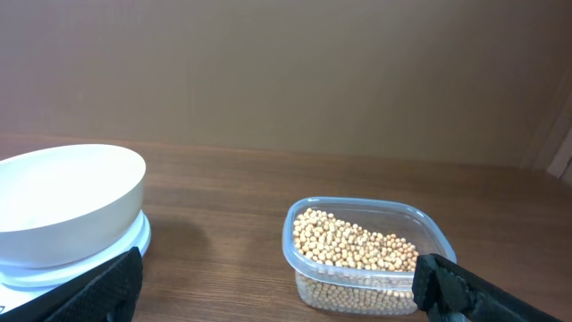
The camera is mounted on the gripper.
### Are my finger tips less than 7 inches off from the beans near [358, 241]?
Nope

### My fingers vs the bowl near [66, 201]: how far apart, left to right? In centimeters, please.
Left: 27.3 centimeters

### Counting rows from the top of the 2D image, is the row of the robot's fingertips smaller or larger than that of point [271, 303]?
Smaller

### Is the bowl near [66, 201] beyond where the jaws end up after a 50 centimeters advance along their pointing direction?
Nope

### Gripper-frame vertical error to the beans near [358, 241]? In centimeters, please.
Down: 13.8 centimeters

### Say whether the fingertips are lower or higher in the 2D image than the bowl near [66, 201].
Lower

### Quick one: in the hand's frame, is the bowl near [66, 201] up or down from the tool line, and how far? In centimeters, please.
Down: 12.5 centimeters

